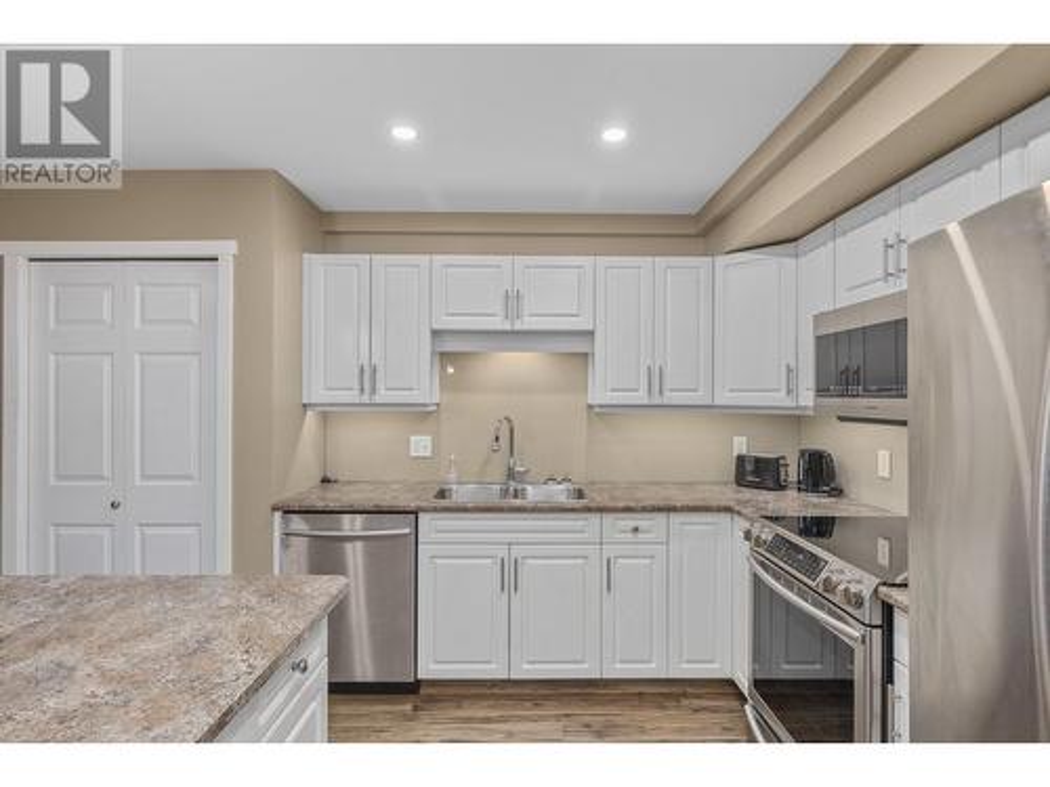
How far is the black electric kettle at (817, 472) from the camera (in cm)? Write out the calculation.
Edges: (819, 448), (819, 494)
Real span ≈ 23.0 cm
Span in the image = 494 - 448 = 46 px
Focal length ≈ 640 px
Distance = focal length × real span / span in the image = 640 × 23.0 / 46 = 320.0 cm
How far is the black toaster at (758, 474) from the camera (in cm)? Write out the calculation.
Edges: (734, 470), (788, 473)
Real span ≈ 28.6 cm
Span in the image = √((788 - 734)² + (473 - 470)²) = 54 px
Distance = focal length × real span / span in the image = 640 × 28.6 / 54 = 339.0 cm
